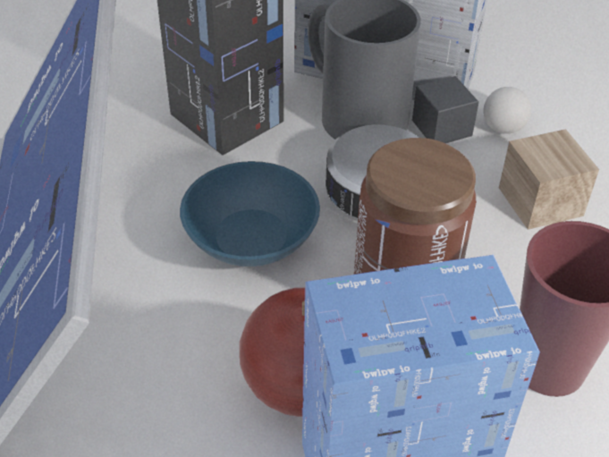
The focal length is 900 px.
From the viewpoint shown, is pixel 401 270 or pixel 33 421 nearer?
pixel 401 270

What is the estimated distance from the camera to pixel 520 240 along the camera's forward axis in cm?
68.2

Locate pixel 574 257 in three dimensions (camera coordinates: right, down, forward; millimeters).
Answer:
(170, 18, 565)

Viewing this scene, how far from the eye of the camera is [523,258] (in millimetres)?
669

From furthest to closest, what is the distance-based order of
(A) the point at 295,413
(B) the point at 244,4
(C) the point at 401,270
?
(B) the point at 244,4 → (A) the point at 295,413 → (C) the point at 401,270

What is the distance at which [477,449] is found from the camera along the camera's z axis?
47.4 cm

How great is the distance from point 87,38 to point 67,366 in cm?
21.5

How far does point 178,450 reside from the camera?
0.554 meters

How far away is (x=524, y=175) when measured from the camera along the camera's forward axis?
675 mm

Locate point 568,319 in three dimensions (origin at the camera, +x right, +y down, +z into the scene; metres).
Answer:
(0.152, 0.053, 0.517)

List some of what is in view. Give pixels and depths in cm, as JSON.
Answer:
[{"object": "cup", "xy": [579, 276], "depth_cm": 57.3}, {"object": "mug", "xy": [363, 67], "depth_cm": 69.5}, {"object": "jar", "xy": [414, 206], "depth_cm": 53.8}, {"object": "box", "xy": [413, 375], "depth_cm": 41.1}]

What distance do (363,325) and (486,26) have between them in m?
0.541

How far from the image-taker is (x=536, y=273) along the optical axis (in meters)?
0.520

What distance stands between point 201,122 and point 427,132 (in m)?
0.190

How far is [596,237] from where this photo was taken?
1.805ft

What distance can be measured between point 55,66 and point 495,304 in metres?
0.362

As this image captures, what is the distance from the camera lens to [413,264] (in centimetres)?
56.7

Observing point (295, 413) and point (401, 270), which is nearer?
point (401, 270)
